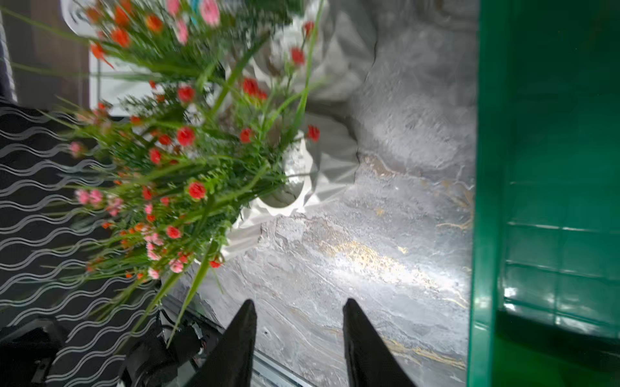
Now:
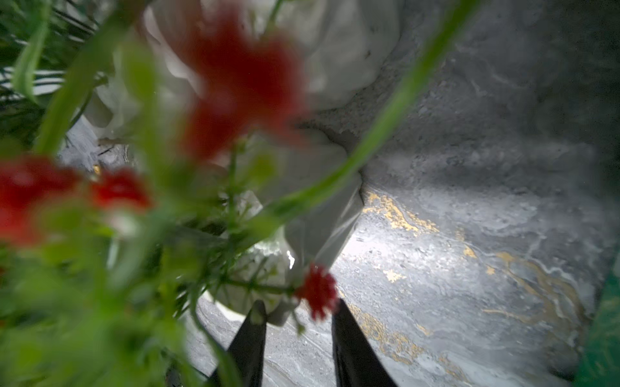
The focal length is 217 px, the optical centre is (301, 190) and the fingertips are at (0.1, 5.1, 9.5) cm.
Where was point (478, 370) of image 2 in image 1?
[439, 275]
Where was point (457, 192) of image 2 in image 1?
[413, 145]
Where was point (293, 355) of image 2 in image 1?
[312, 297]
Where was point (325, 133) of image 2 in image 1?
[335, 118]
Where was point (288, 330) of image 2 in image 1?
[309, 274]
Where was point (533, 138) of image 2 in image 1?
[449, 107]
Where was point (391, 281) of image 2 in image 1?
[379, 215]
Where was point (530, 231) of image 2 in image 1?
[455, 163]
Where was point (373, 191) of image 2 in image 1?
[365, 152]
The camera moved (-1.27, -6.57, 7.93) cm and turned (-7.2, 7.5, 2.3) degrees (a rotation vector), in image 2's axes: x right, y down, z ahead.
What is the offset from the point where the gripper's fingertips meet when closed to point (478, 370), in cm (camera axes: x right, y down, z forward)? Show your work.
Match in image 1: (439, 275)
Lens distortion: small
Without the rotation = (439, 275) rotated by (7.2, -7.5, -2.3) degrees = (400, 236)
Parallax in y = 236 − 370 = -134 px
Pixels from centre = 236 − 190 = 46 px
Depth = (focal length × move down − pixels from centre × move ahead) / parallax = (217 × (-6.57) − 46 × 7.93) / (-134) = (-1425.69 − 364.78) / (-134) = -1790.47 / (-134) = 13.4 cm
Right of the camera ≈ 10.9 cm
Down from the camera ≈ 10.4 cm
Offset = (right, down, depth) − fingertips = (10.9, 10.4, 13.4) − (0.1, 5.1, 9.5) = (10.8, 5.3, 3.9) cm
Between the fingers? no
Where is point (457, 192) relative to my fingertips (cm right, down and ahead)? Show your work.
Match in image 1: (413, 145)
Lens distortion: small
Without the rotation = (413, 145) rotated by (7.2, -7.5, -2.3) degrees = (380, 115)
Parallax in x = 380 − 457 = -77 px
Pixels from centre = 380 − 301 = 79 px
Depth = (focal length × move right − pixels from centre × move ahead) / parallax = (217 × (-1.27) − 79 × 7.93) / (-77) = (-275.59 − 626.47) / (-77) = -902.06 / (-77) = 11.7 cm
Right of the camera = (x − centre x) × depth / focal length = (457 − 301) × 11.7 / 217 = 8.4 cm
Down from the camera = (y − centre y) × depth / focal length = (192 − 190) × 11.7 / 217 = 0.1 cm
Offset = (right, down, depth) − fingertips = (8.4, 0.1, 11.7) − (0.1, 5.1, 9.5) = (8.3, -5.0, 2.2) cm
Between the fingers? no
